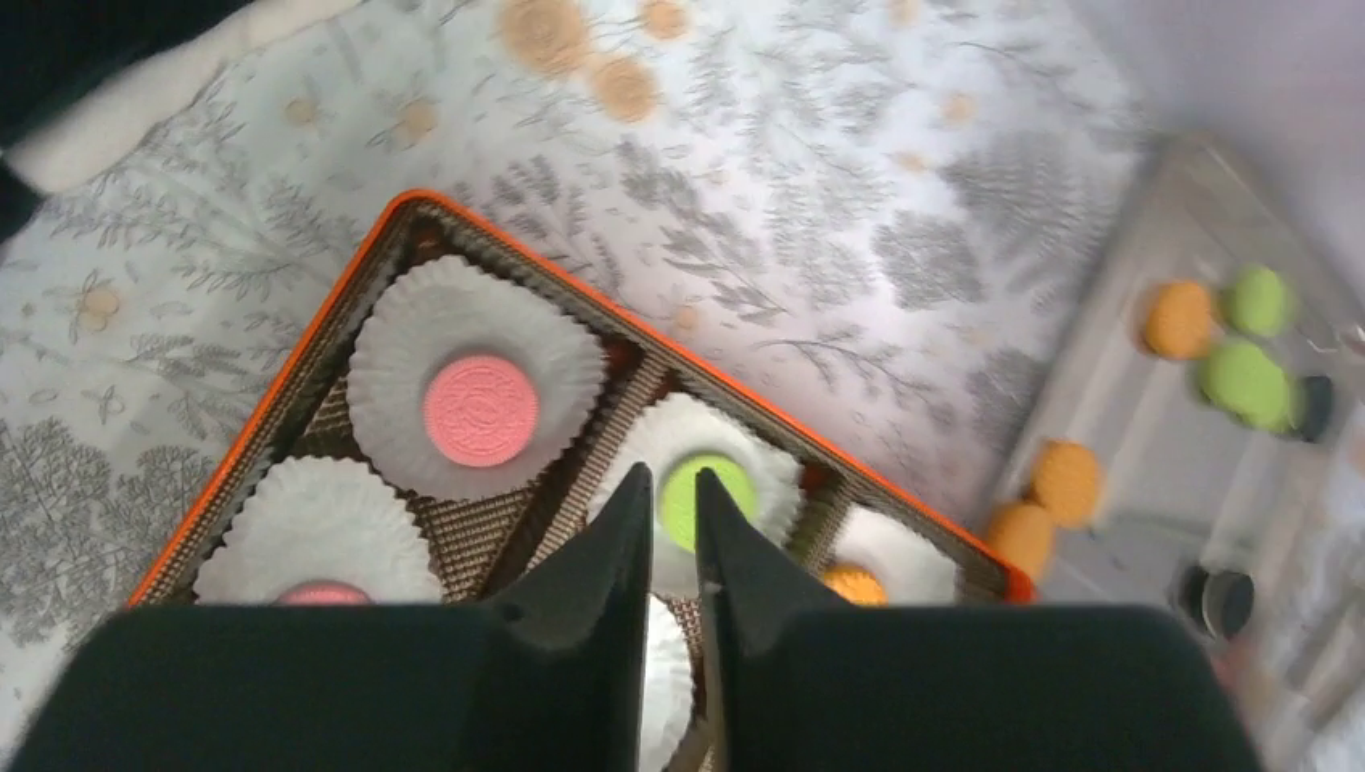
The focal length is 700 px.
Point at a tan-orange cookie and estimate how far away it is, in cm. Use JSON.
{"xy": [1177, 330], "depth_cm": 41.9}
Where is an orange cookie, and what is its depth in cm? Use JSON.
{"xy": [1068, 475], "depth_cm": 38.5}
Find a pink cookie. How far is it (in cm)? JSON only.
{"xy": [480, 406], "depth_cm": 27.5}
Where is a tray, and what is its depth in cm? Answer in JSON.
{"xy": [1211, 483], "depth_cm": 44.9}
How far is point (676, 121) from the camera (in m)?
0.315
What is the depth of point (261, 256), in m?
0.258
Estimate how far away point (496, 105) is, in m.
0.286
